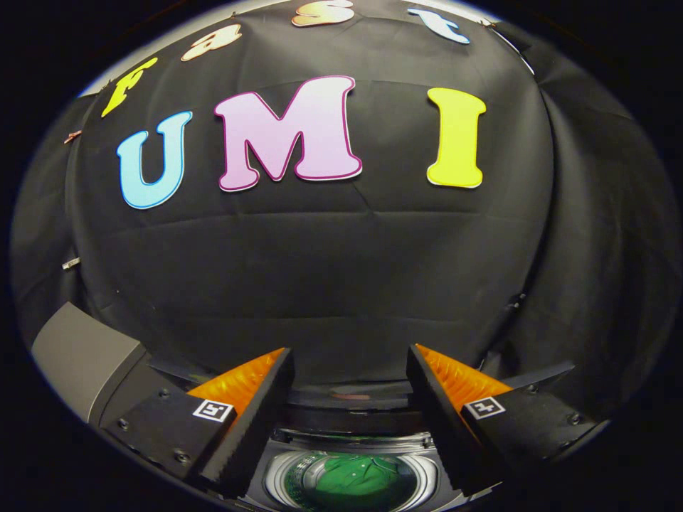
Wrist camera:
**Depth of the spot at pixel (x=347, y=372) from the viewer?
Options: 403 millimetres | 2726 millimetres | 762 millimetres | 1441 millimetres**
762 millimetres

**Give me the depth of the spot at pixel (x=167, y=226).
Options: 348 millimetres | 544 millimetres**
544 millimetres

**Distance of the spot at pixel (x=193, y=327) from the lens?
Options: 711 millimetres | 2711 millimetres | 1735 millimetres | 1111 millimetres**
711 millimetres

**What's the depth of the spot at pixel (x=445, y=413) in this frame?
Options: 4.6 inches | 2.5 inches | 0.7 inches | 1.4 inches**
2.5 inches

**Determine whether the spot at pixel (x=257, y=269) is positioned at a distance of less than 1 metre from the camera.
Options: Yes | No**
Yes

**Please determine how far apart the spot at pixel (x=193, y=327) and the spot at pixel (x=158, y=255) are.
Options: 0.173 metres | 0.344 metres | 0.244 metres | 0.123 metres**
0.344 metres

